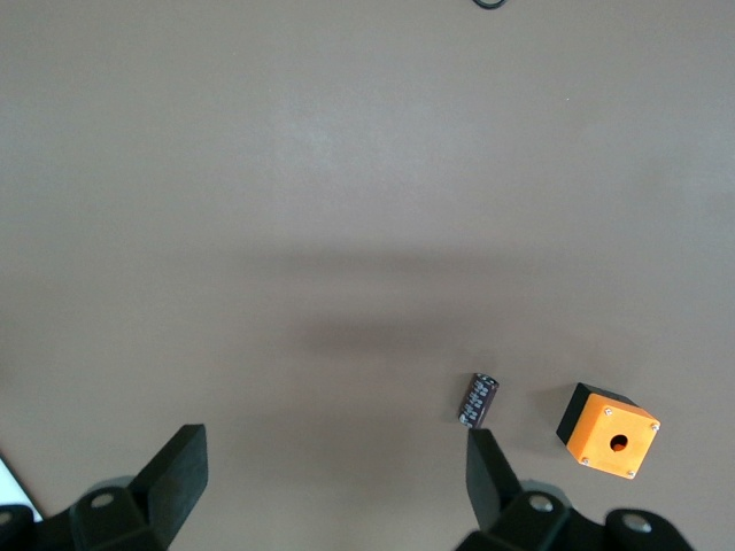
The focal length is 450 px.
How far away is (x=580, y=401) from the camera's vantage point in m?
0.543

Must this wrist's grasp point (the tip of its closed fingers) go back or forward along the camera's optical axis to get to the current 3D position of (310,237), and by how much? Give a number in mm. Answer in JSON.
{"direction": "forward", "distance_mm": 353}

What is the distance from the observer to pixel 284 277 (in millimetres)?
526

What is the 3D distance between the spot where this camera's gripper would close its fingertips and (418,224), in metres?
0.378

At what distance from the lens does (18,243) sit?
1.688 ft

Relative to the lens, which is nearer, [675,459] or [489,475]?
[489,475]

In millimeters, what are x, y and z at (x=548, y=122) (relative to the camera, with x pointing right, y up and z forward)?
(199, 174, 495)

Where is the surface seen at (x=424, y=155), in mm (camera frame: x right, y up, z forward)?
(61, 137, 500)

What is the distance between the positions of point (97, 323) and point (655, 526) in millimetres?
590

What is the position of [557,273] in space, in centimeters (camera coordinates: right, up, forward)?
(22.3, 0.4, 52.9)

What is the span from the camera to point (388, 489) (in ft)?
1.915

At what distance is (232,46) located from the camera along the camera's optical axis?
47.6 centimetres

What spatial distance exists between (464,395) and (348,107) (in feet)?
1.220

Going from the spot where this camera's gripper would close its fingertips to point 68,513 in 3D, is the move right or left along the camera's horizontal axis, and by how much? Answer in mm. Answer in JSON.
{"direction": "left", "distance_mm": 64}

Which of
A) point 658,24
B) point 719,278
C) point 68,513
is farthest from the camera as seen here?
point 719,278

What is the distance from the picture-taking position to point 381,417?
56.3 centimetres

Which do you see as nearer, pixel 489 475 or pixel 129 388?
pixel 489 475

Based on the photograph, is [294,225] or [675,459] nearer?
[294,225]

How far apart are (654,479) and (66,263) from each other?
0.793 meters

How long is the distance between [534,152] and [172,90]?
0.408 metres

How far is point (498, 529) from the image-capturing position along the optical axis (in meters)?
0.097

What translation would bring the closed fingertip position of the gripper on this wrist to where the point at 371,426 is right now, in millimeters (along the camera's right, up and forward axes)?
(12, -130, 402)

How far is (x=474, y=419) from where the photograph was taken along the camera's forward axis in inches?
21.06

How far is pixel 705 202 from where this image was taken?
0.514 metres

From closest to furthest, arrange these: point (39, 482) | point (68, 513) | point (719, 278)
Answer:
point (68, 513) → point (719, 278) → point (39, 482)

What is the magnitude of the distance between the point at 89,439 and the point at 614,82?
764 mm

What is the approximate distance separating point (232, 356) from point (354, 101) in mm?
333
